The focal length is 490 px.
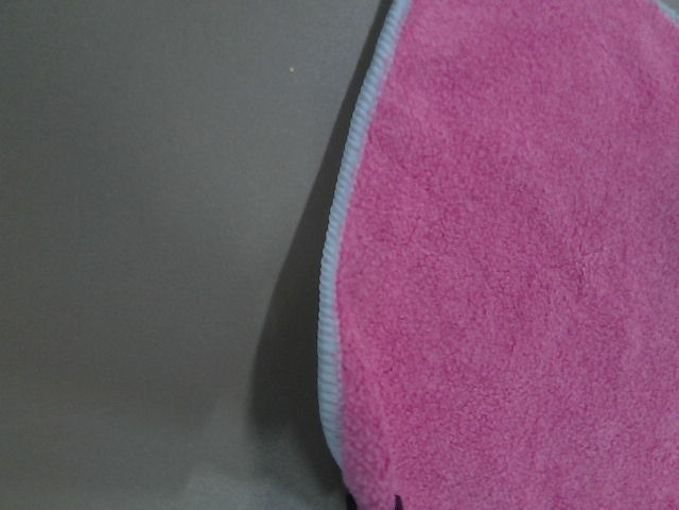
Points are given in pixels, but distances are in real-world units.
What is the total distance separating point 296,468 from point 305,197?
0.278 ft

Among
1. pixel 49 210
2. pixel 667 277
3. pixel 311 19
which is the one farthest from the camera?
pixel 667 277

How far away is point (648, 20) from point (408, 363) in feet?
0.542

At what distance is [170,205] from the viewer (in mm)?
136

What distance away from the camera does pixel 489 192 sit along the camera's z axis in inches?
6.73

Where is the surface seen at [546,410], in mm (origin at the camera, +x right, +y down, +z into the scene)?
(78, 58, 185)

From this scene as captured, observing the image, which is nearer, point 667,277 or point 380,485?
point 380,485

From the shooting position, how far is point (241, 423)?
0.148m

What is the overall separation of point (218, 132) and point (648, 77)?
17.2cm

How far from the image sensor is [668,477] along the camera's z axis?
21.5 cm

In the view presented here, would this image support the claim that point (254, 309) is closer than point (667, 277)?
Yes

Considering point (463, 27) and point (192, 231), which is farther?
point (463, 27)

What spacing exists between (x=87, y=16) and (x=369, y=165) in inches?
3.40

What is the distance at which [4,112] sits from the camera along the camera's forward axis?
120mm

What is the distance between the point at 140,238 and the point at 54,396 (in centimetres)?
4.7

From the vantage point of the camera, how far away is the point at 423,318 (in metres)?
0.164

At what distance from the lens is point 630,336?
200mm

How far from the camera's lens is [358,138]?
0.150 meters

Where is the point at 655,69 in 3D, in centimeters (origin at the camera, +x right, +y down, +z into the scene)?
(12.6, -7.5, 19.5)

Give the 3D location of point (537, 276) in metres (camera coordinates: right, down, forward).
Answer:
(0.072, 0.007, 0.179)

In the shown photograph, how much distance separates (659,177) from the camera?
0.200 meters

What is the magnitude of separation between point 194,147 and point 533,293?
126 mm

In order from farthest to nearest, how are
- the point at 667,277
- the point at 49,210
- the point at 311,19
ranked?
1. the point at 667,277
2. the point at 311,19
3. the point at 49,210
